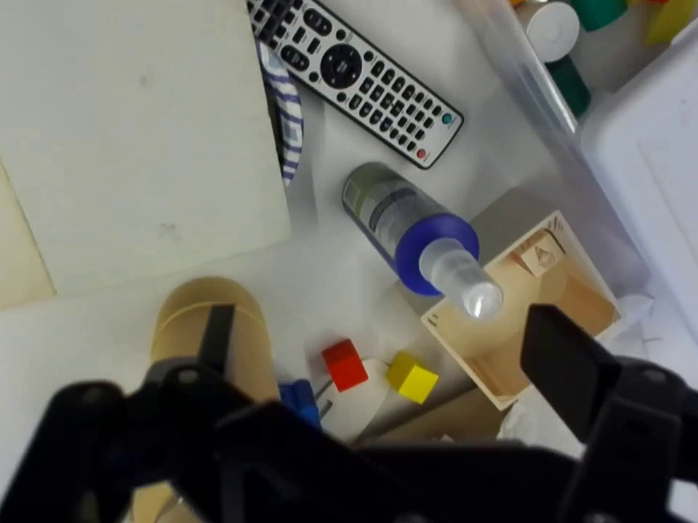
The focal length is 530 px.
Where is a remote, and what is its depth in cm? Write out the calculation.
Position in the image: (336, 62)
Endpoints: (326, 100), (371, 43)
Span in pixels = √((371 - 326)² + (100 - 43)²) = 73 px
Physical span ≈ 4.9 cm
Distance = focal length · physical span / span in pixels = 530 · 4.9 / 73 = 35.6 cm
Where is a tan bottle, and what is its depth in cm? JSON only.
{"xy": [259, 373], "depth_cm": 35.8}
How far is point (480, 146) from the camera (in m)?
0.44
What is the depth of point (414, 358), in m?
0.50
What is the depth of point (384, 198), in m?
0.36
